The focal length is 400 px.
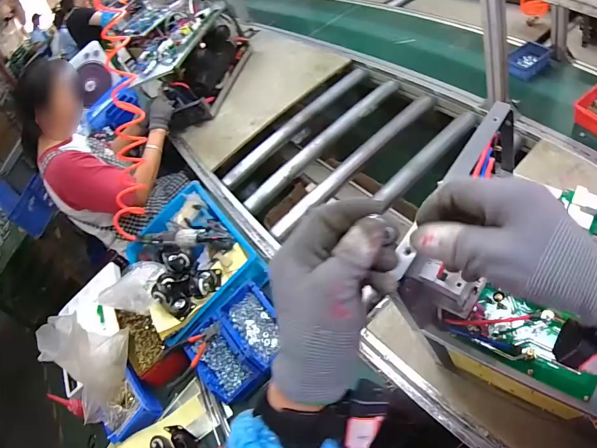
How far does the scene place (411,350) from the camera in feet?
2.174

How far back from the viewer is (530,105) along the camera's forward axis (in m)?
0.896

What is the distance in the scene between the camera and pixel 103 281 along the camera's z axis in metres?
1.061

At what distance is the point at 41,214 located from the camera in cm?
155.0

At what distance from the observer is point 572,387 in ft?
1.007

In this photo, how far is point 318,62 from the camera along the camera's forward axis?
1.378 meters

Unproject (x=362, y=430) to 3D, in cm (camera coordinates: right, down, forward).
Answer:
(4.2, 16.4, 28.2)

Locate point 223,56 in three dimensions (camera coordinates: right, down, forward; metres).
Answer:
(-0.334, -0.654, 1.471)

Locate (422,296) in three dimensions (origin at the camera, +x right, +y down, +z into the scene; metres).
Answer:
(0.137, 0.083, 0.423)

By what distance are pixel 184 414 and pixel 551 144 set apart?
1041 millimetres

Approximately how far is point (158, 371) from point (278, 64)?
1192mm

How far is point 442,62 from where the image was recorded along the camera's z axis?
1129 millimetres

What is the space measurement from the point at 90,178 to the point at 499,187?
111.7cm

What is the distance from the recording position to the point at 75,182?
3.465ft

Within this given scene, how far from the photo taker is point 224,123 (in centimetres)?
136.0
